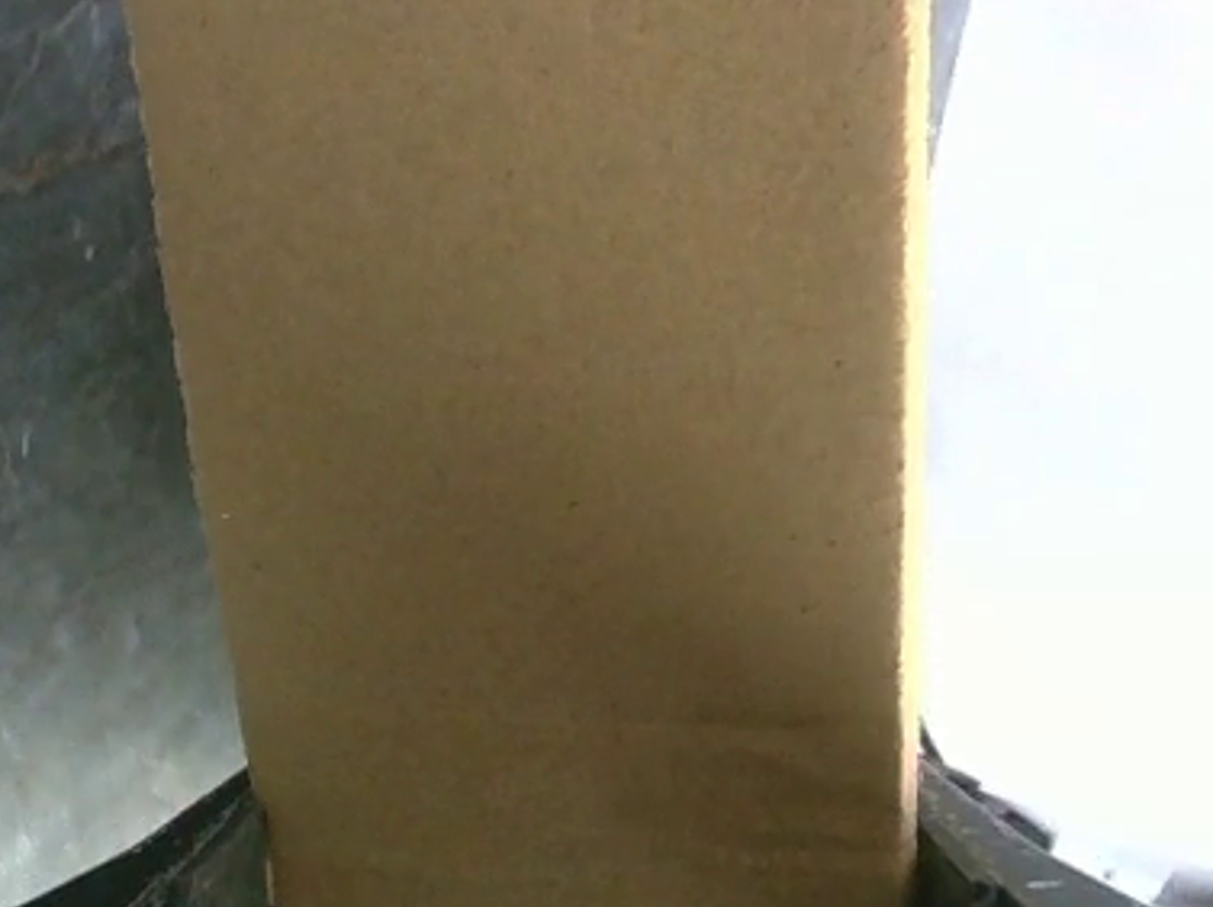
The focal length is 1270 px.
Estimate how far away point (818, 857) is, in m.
0.108
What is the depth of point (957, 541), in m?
0.809
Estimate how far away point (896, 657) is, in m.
0.102
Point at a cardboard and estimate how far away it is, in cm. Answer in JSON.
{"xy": [535, 117], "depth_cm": 9.5}
